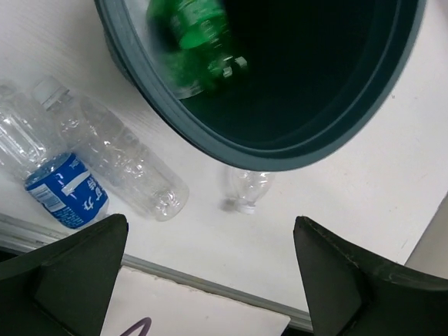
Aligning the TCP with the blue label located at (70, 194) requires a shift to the left.
